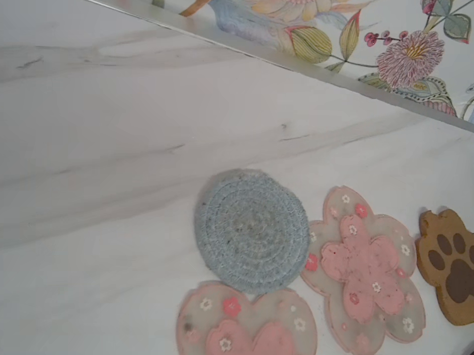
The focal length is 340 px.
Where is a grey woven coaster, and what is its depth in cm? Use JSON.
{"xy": [250, 216], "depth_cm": 30.4}
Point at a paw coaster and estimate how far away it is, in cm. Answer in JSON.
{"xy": [451, 258], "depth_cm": 38.7}
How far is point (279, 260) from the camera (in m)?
0.299
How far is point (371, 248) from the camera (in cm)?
35.0
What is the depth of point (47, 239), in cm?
23.7
